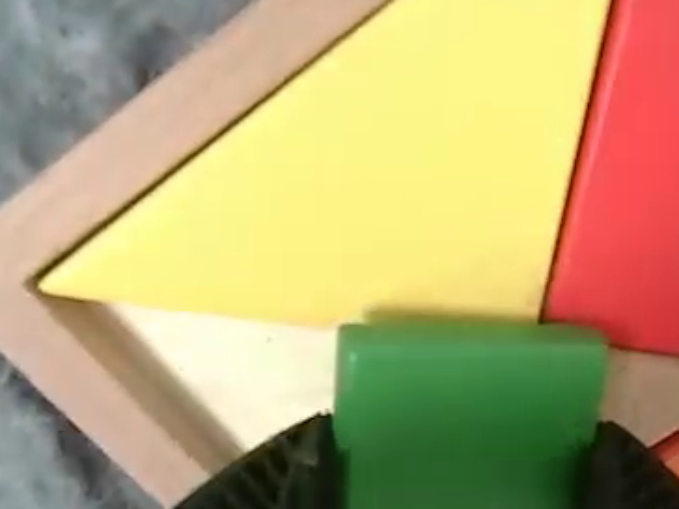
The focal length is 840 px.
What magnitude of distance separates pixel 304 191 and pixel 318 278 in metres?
0.013

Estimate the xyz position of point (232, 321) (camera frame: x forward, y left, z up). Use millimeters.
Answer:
(130, 16, -10)

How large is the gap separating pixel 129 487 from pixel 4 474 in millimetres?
20

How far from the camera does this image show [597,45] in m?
0.106

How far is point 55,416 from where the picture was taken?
137 mm

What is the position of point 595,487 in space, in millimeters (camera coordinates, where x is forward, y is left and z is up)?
(109, -34, -31)

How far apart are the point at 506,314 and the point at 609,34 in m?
0.039

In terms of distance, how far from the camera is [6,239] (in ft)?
0.391

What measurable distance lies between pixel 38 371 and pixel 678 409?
95 mm

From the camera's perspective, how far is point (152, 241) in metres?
0.118

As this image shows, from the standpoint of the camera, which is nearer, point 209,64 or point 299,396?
point 209,64

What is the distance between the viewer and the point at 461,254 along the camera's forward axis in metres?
0.116

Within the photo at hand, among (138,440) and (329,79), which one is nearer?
(329,79)

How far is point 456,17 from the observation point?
10.6 centimetres

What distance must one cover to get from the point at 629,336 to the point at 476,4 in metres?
0.051

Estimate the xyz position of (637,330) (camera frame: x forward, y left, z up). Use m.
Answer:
(0.119, -0.043, -0.011)

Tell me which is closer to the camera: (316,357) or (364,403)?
(364,403)

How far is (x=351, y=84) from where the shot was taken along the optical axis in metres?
0.109

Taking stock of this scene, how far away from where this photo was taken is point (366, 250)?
0.116m

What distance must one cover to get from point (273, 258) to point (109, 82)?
0.107 feet

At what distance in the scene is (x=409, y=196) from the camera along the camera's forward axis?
0.373 feet
